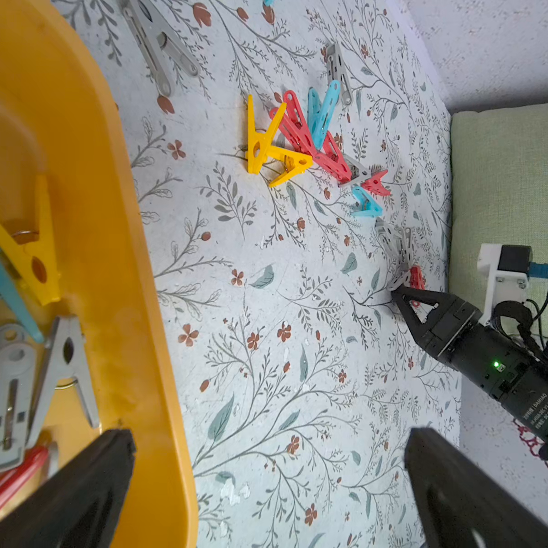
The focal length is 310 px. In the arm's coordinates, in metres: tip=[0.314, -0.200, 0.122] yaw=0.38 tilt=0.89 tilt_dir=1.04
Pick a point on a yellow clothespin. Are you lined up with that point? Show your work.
Yellow clothespin: at (32, 257)
Where the gripper would land, going straight down: (187, 397)
Gap right in the picture ≈ -0.049 m
Gap up in the picture ≈ 0.058 m
Picture right, in the arm's axes = (cos(yaw), sin(yaw)) = (cos(0.38), sin(0.38)) = (0.929, 0.371)
Picture up, in the arm's axes = (-sin(yaw), cos(yaw)) = (-0.371, 0.929)
Move = gap right · picture right + gap up · picture up = -0.049 · (0.929, 0.371) + 0.058 · (-0.371, 0.929) = (-0.067, 0.036) m
Goal = tip + move = (0.314, -0.200) + (-0.067, 0.036) = (0.247, -0.164) m
Distance to move = √((-0.067)² + 0.036²) = 0.076 m
Lined up (within 0.02 m)? 0.076 ≥ 0.02, so no
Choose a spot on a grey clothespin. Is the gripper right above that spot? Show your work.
Grey clothespin: at (157, 37)
Where the gripper would land, going straight down: (187, 397)
Gap right in the picture ≈ 0.013 m, after correcting for the viewing angle (in raw pixels, the point is left of the landing spot)
Gap up in the picture ≈ 0.195 m
Picture right, in the arm's axes = (cos(yaw), sin(yaw)) = (cos(0.38), sin(0.38)) = (0.929, 0.371)
Picture up, in the arm's axes = (-sin(yaw), cos(yaw)) = (-0.371, 0.929)
Move = gap right · picture right + gap up · picture up = 0.013 · (0.929, 0.371) + 0.195 · (-0.371, 0.929) = (-0.060, 0.186) m
Goal = tip + move = (0.314, -0.200) + (-0.060, 0.186) = (0.254, -0.014) m
Distance to move = √((-0.060)² + 0.186²) = 0.195 m
Lined up (within 0.02 m)? 0.195 ≥ 0.02, so no
